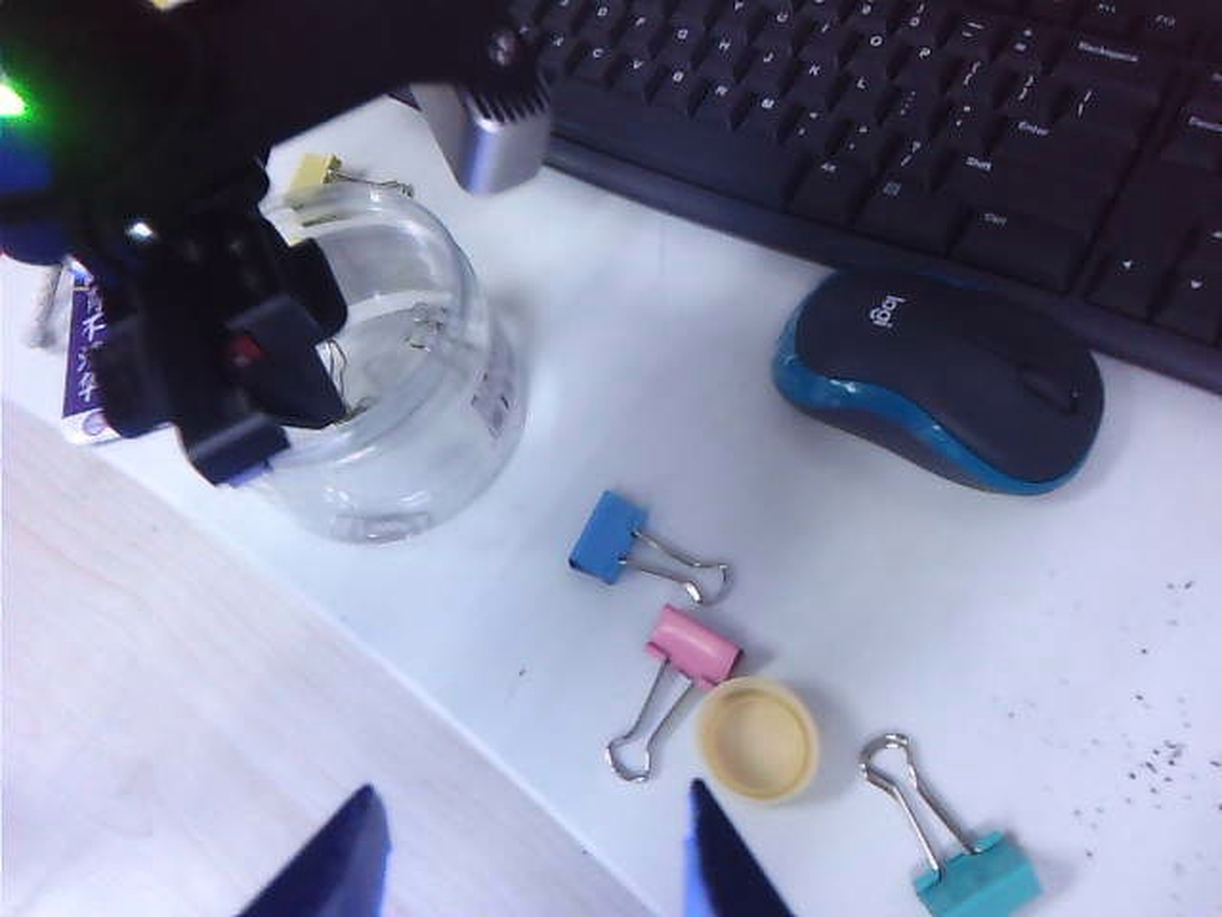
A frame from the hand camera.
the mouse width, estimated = 2 inches
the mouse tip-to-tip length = 4 inches
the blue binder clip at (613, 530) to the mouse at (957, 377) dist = 4 inches
